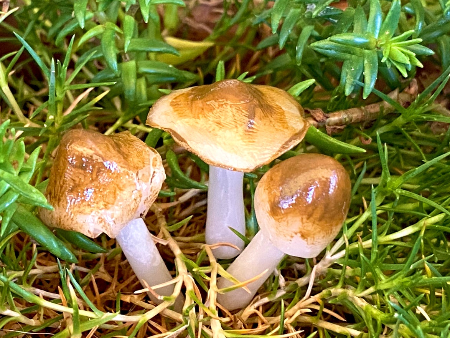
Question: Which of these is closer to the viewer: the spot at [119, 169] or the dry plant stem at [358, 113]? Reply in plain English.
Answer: The spot at [119, 169] is closest.

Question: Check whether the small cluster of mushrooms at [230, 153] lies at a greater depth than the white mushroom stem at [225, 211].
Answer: nope

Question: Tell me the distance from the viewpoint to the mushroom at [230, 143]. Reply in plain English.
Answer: Somewhere near 142 mm.

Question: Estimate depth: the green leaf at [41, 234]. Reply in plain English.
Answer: That's 145 mm.

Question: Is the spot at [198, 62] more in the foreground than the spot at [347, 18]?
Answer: nope

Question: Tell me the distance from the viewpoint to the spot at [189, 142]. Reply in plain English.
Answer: About 144 mm from the camera.

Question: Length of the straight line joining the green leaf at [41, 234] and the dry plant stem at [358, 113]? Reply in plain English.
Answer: Just about 74 mm.

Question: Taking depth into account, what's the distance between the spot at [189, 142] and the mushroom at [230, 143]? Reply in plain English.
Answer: approx 8 mm

